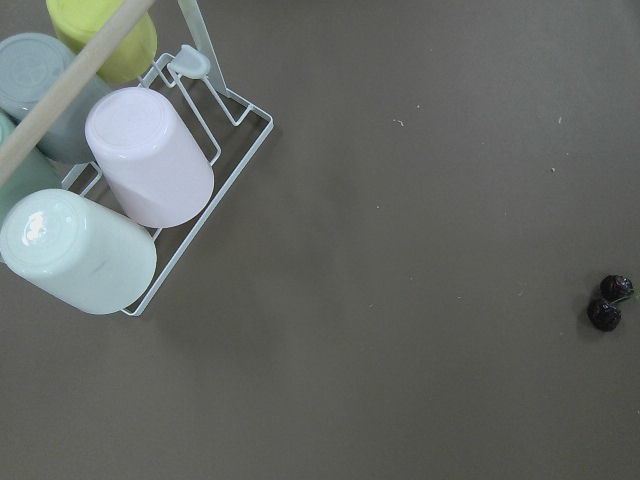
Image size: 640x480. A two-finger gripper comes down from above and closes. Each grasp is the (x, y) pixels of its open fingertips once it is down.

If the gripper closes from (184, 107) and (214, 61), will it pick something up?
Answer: Yes

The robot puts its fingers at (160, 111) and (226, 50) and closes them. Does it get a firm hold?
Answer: Yes

